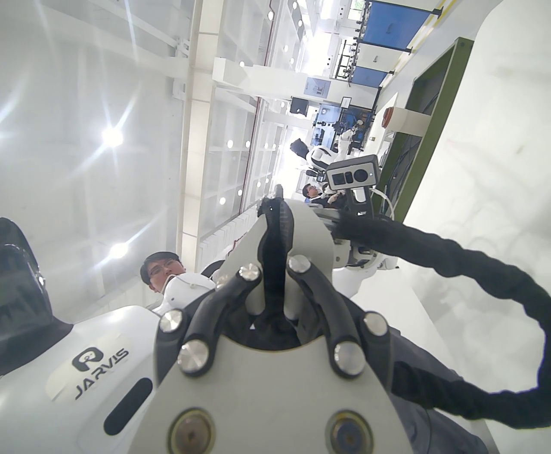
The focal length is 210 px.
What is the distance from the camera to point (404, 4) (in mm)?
2698

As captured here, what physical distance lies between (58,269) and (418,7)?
6507 millimetres

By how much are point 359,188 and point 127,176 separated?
412.4 centimetres

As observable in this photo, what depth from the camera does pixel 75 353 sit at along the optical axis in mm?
248

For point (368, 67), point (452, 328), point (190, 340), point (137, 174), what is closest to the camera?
point (190, 340)

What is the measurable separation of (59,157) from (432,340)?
3.831 metres

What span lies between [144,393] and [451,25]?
13.242 feet

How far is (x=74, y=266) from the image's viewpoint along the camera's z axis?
3.025 meters

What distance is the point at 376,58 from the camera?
416.9 cm

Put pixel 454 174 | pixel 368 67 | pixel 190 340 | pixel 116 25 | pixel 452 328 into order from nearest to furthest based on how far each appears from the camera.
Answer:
1. pixel 190 340
2. pixel 452 328
3. pixel 454 174
4. pixel 116 25
5. pixel 368 67

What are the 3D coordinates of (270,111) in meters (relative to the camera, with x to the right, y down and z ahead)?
(-0.069, -3.428, 6.437)

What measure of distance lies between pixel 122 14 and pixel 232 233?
5.255 meters

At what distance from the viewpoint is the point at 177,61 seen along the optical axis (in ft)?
11.671

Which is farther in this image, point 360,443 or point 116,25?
point 116,25

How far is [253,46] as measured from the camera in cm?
489.6

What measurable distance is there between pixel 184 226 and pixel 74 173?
2430mm

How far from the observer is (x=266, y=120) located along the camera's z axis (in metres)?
6.564

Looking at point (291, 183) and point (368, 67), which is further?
point (291, 183)

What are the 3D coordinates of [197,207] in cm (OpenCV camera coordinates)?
(-171.2, -29.6, 468.1)

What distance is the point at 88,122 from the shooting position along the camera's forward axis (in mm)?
2659

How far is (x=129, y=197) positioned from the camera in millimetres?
3570

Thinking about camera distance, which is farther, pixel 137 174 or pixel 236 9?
pixel 236 9

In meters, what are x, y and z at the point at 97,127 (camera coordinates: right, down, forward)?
(-2.492, -1.320, 2.780)
